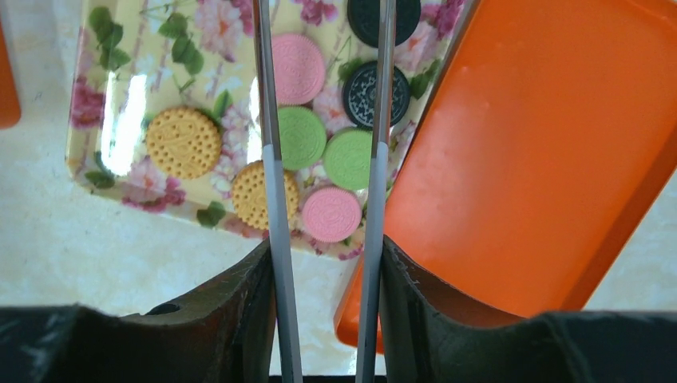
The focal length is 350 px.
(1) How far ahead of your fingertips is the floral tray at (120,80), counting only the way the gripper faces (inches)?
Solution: The floral tray at (120,80) is 4.7 in ahead.
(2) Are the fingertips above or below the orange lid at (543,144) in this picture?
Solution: The fingertips appear below the orange lid at (543,144) in the picture.
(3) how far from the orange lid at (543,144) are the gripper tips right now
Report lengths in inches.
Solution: Close to 8.2 in.
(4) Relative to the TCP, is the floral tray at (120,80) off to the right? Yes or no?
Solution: No
